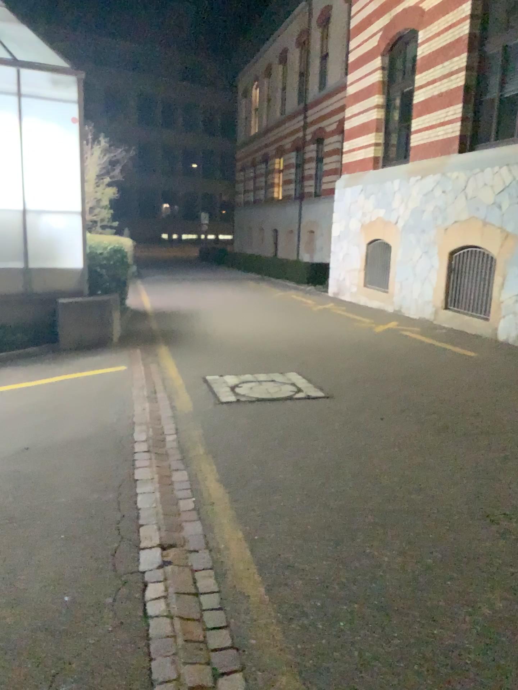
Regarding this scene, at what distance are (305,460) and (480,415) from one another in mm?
1822

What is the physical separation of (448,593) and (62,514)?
198 centimetres

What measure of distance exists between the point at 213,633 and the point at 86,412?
9.50 feet

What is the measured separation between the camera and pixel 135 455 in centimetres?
388

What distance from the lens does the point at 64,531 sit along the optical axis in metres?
2.94

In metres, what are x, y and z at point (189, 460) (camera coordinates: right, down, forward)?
(-0.47, 0.83, 3.89)

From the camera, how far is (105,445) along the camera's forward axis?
4.08 m

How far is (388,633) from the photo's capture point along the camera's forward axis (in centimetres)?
222

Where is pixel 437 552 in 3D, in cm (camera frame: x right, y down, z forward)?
(87, 104, 279)

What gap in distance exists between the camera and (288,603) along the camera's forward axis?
2.40m

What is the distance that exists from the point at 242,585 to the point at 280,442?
70.1 inches

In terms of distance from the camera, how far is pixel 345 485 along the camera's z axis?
355 centimetres

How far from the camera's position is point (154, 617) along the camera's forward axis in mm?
2279

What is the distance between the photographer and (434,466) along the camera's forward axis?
3.83 meters

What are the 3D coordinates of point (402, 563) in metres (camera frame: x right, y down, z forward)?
(0.67, 1.06, 2.69)

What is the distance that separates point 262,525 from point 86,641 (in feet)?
3.69

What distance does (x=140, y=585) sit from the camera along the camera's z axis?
249 cm
